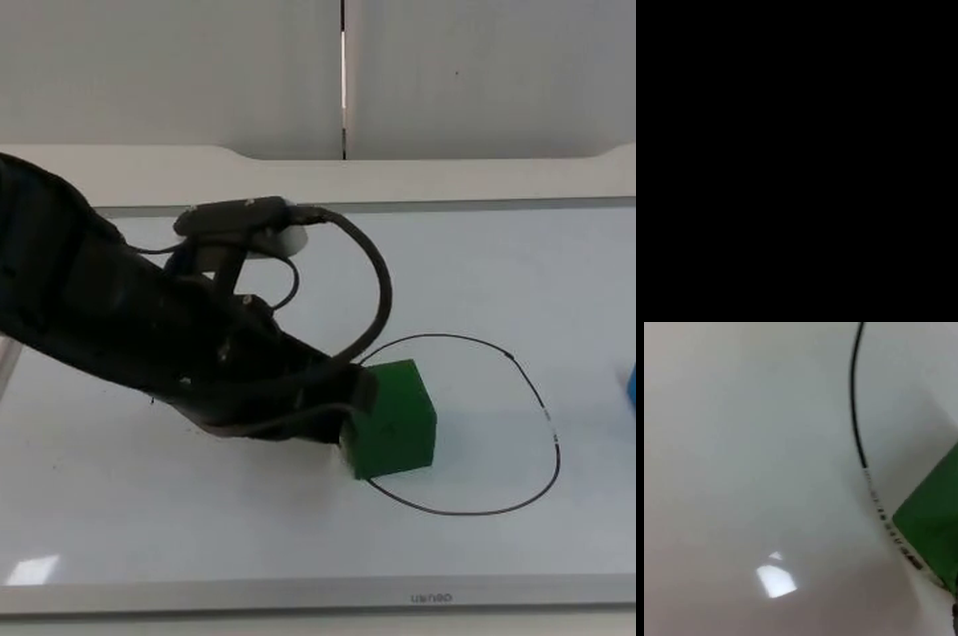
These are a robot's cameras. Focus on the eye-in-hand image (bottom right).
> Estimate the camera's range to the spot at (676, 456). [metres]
~0.125 m
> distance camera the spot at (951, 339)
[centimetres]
~17.0 cm
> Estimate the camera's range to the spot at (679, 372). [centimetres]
~13.0 cm
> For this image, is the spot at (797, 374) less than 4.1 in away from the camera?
no
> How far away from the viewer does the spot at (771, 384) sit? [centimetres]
~13.9 cm
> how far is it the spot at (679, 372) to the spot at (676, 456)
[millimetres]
~26 mm
